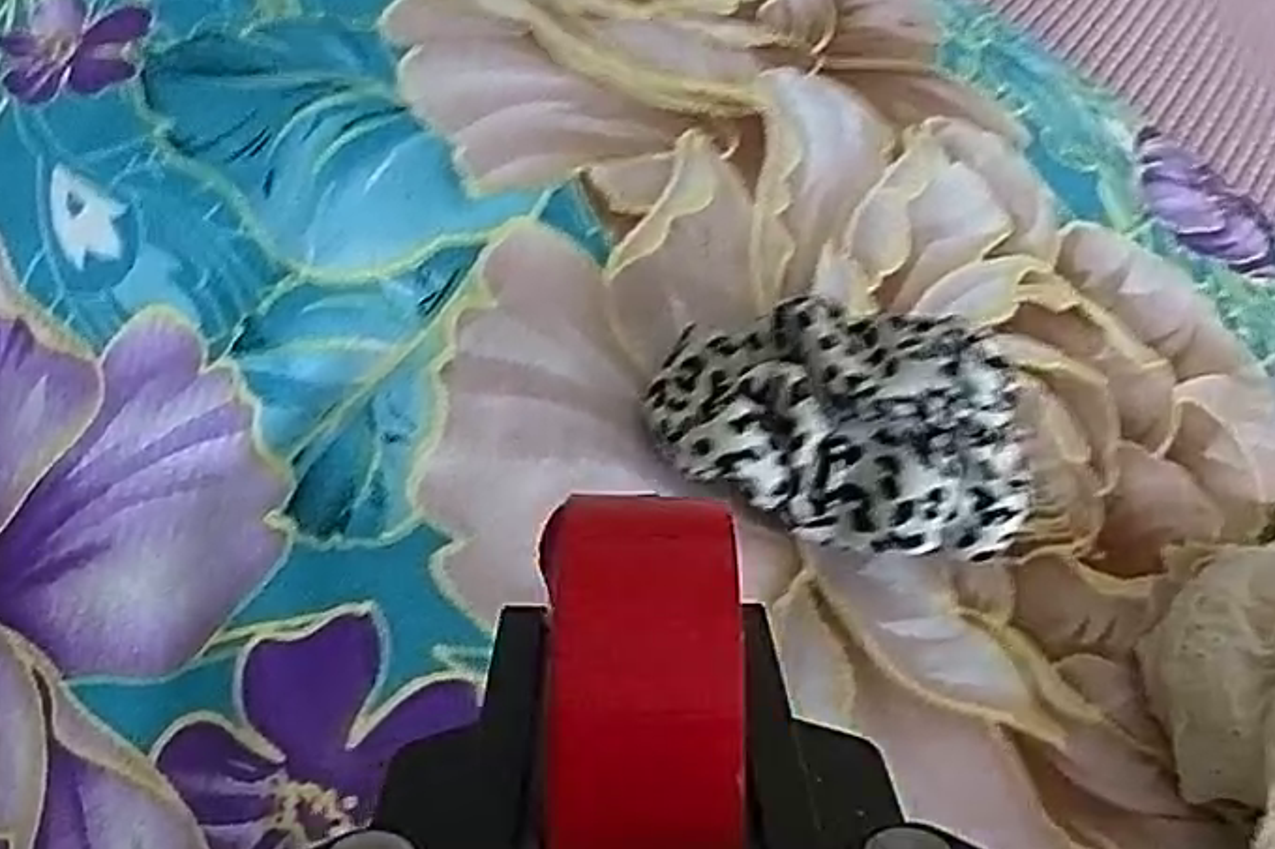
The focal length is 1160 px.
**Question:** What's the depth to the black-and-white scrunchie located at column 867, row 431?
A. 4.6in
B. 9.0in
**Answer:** B.

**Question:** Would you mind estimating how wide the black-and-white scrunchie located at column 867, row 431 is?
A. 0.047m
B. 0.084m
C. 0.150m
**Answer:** A.

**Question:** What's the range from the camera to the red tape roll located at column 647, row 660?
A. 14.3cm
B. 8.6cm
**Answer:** B.

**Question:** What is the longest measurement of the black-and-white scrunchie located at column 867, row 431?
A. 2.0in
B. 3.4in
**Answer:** B.

